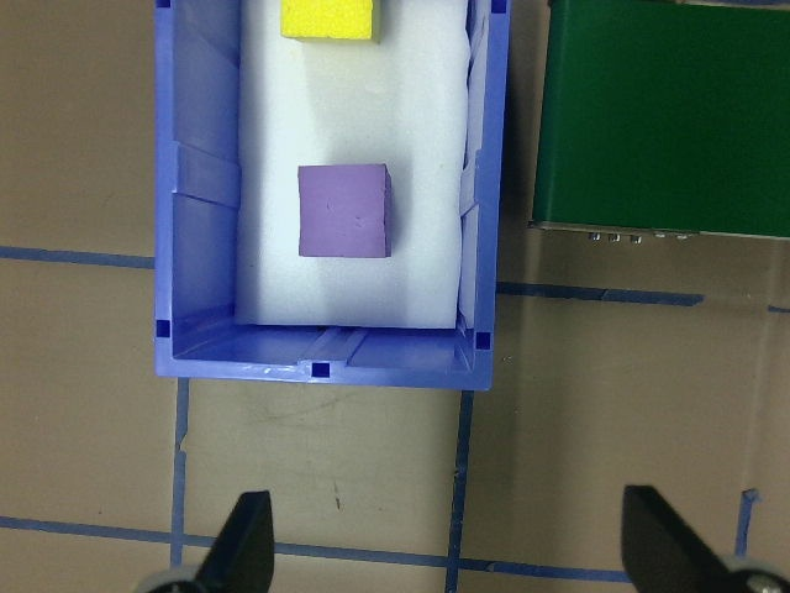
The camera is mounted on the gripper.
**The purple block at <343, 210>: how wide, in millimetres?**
around 59mm

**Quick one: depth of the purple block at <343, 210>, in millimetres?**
around 371mm

